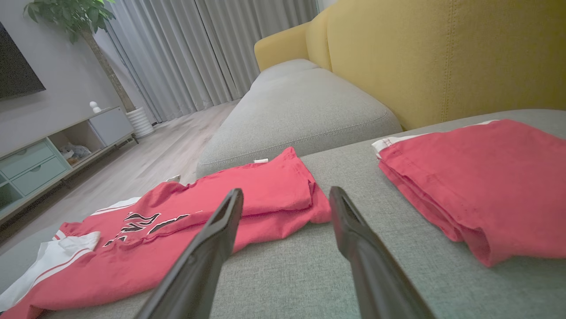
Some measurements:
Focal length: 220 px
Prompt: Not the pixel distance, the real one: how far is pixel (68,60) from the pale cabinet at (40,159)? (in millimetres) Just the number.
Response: 1425

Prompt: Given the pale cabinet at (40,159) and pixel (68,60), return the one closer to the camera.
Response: pale cabinet at (40,159)

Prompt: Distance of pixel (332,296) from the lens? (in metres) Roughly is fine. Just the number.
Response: 0.15

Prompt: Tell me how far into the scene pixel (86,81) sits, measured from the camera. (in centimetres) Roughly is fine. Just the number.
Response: 249

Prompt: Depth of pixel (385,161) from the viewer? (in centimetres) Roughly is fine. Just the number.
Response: 22

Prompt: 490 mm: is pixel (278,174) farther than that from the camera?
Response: no

